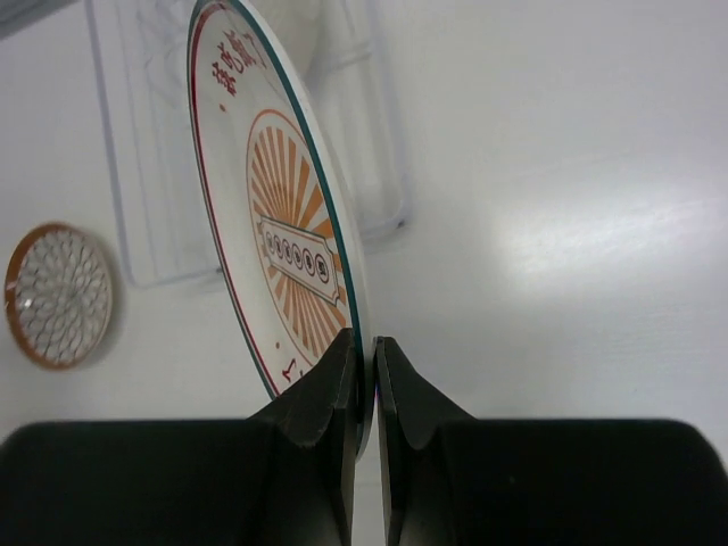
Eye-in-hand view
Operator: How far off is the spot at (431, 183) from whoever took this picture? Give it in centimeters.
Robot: About 46.0 centimeters from the camera.
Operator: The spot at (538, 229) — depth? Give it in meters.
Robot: I'd say 0.424 meters.
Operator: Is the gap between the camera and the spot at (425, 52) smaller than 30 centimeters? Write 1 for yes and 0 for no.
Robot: 0
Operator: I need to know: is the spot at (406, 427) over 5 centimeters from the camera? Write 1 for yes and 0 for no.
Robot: 1
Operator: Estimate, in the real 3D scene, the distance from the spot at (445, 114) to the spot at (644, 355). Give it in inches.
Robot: Best guess: 11.6 inches.
